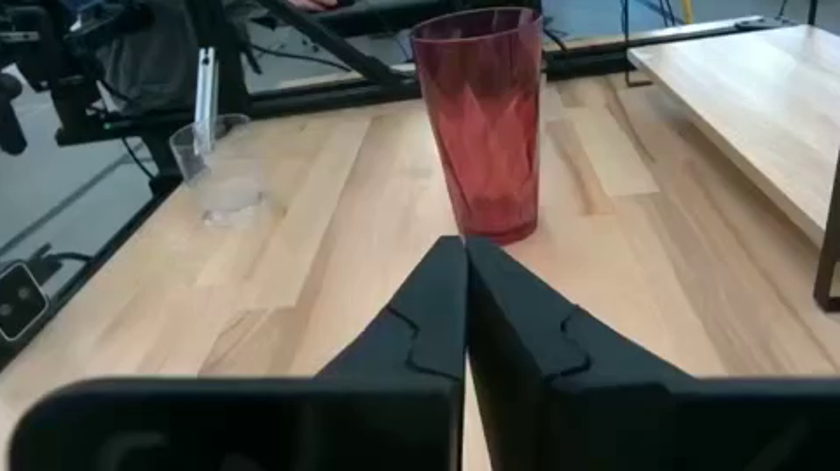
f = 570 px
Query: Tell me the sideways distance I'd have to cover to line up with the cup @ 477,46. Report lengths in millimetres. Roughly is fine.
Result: 26mm to the right.
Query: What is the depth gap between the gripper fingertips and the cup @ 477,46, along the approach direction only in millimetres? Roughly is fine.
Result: 252mm.
